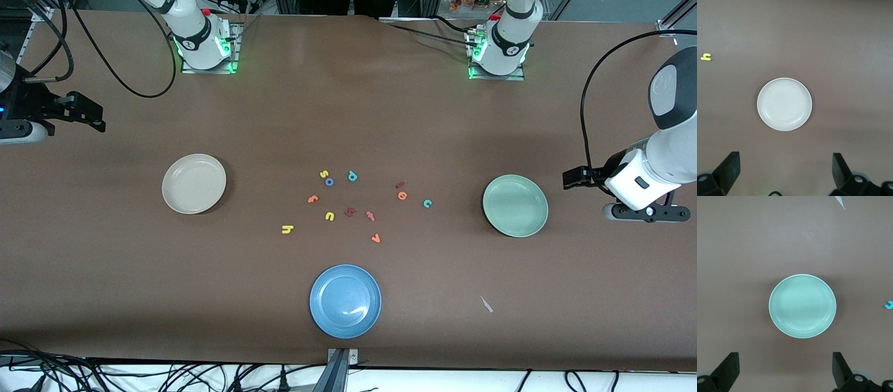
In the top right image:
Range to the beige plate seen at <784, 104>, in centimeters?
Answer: 59.2 cm
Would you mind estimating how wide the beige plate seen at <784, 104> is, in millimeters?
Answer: 201 mm
